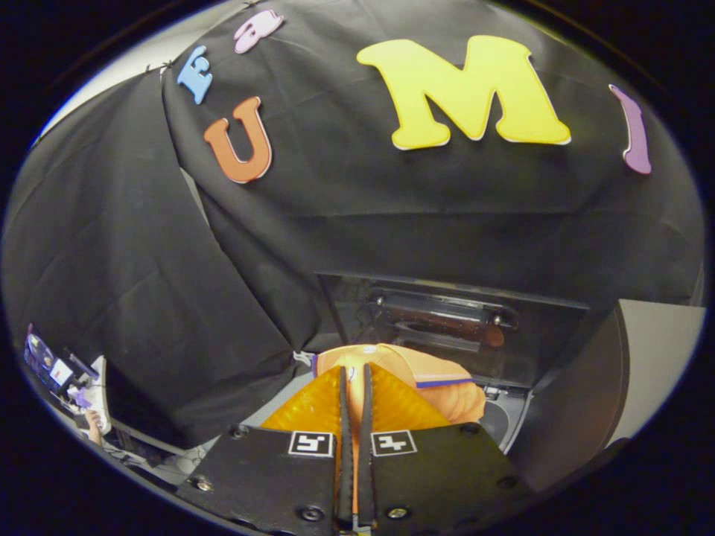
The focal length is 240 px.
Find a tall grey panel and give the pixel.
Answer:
(649,365)

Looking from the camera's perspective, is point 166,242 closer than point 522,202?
No

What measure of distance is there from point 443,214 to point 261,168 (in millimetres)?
553

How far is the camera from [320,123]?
47.5cm

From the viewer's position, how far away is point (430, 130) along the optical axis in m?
0.383

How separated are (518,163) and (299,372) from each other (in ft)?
4.482

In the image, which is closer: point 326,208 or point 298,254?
point 326,208

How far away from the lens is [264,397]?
1.151 meters

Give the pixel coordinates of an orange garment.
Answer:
(441, 380)

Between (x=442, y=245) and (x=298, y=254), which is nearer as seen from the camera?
(x=442, y=245)

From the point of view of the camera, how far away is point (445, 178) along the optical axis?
0.447m

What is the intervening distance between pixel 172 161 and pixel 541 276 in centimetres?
131.0

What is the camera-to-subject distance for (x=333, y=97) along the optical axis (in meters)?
0.413

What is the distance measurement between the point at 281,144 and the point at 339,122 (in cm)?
19.8

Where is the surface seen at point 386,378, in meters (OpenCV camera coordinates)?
(0.016, 0.070, 0.119)

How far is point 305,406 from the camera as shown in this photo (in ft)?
0.290

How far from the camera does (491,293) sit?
0.233 m

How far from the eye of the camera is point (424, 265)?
63.8cm

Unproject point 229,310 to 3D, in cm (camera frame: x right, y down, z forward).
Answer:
(-57.6, 21.5, 95.8)
